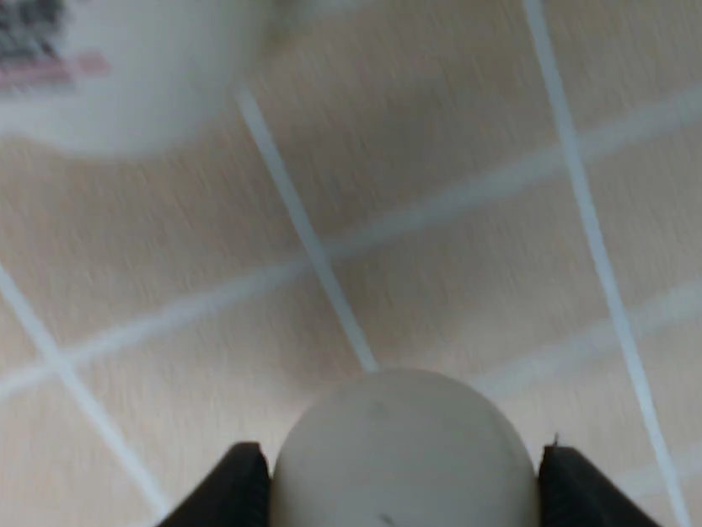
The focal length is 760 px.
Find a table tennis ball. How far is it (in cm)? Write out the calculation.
Position in the image: (404, 486)
Opposite edges: (272, 488), (537, 488)
Apparent span = 537 - 272 = 265 px
Real span ~ 3.6 cm
Distance = focal length * real span / apparent span = 760 * 3.6 / 265 = 10.3 cm
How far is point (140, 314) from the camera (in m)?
0.129
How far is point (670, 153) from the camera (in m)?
0.136
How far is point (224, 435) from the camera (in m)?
0.140
